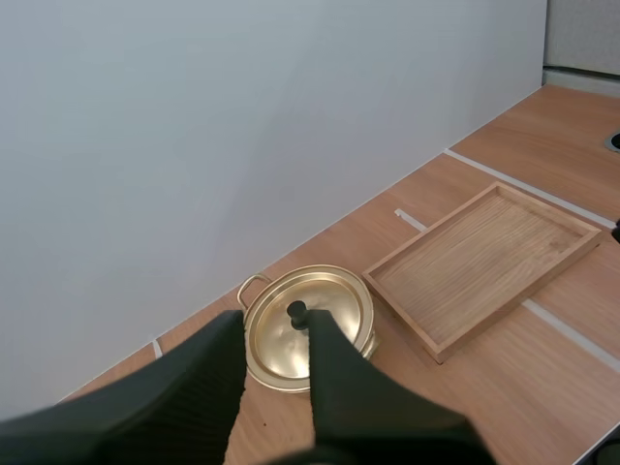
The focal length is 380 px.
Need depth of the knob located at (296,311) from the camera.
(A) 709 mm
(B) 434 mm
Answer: B
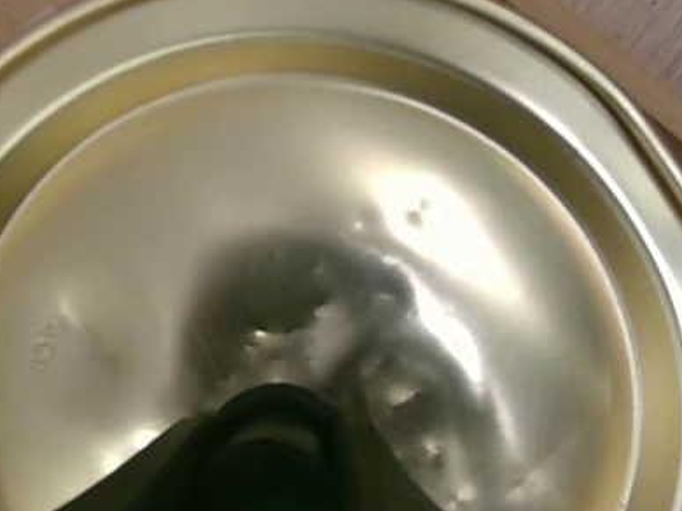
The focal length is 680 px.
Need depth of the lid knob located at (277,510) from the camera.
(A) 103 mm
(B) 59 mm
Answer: A
